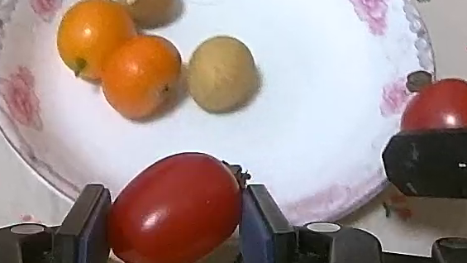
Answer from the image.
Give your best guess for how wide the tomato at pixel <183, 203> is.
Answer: 1.4 inches
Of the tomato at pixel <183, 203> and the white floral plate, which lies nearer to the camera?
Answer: the tomato
